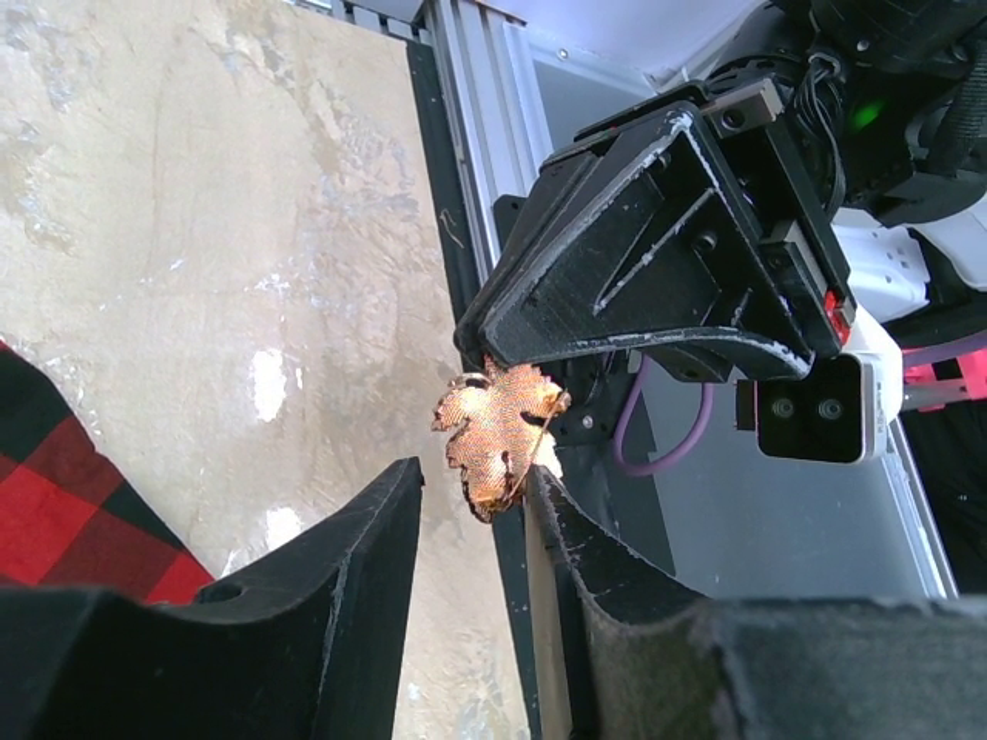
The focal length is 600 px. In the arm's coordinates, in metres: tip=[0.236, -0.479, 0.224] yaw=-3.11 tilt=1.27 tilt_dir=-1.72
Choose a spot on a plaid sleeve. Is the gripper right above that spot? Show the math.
Plaid sleeve: at (77, 528)
Where the gripper would land: (470, 473)
Offset right in the image ≈ -0.090 m
Offset up in the image ≈ 0.002 m
Image right, in the arm's axes = (cos(yaw), sin(yaw)) = (cos(-3.11), sin(-3.11)) = (-1.000, -0.032)
Image up, in the arm's axes = (-sin(yaw), cos(yaw)) = (0.032, -1.000)
Move = offset right × image right + offset up × image up = -0.090 × (-1.000, -0.032) + 0.002 × (0.032, -1.000) = (0.090, 0.001) m
Target = tip + move = (0.236, -0.479) + (0.090, 0.001) = (0.326, -0.478) m
Length of the move = √(0.090² + 0.001²) = 0.090 m
Lined up (within 0.02 m)? 0.090 ≥ 0.02, so no
